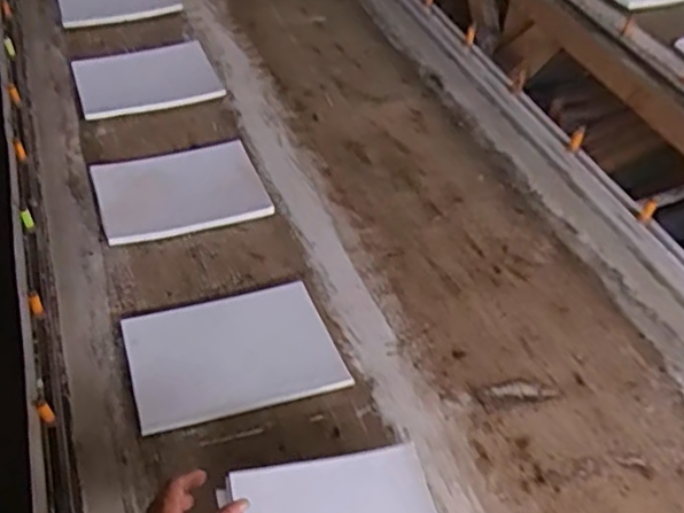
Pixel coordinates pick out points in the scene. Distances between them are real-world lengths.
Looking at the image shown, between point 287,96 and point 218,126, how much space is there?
0.158 meters

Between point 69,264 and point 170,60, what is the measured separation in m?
0.580

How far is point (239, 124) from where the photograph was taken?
1270 mm

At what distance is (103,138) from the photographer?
47.63 inches

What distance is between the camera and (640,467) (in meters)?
0.820

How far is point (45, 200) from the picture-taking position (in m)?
1.069

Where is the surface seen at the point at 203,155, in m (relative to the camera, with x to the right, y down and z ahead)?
(-0.242, -0.171, 1.203)

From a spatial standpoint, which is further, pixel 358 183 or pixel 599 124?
pixel 599 124

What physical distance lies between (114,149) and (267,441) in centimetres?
62.9

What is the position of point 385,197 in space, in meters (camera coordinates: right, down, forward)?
(0.062, -0.089, 1.156)

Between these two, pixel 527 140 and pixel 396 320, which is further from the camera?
pixel 527 140

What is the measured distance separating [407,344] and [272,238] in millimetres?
277

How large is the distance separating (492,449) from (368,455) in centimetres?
19.8

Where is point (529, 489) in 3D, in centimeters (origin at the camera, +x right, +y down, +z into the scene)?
(20.9, 26.5, 79.4)

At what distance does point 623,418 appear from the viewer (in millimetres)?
873

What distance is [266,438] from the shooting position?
32.12 inches

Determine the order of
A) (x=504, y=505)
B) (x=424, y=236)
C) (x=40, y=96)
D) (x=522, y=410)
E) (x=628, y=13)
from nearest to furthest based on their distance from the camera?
(x=504, y=505) < (x=522, y=410) < (x=424, y=236) < (x=40, y=96) < (x=628, y=13)

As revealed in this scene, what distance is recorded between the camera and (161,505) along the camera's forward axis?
1.900 feet

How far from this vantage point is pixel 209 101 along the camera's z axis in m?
1.308

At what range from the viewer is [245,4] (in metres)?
1.558

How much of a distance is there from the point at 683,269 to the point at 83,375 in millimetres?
820

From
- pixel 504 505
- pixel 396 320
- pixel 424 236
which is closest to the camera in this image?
pixel 504 505
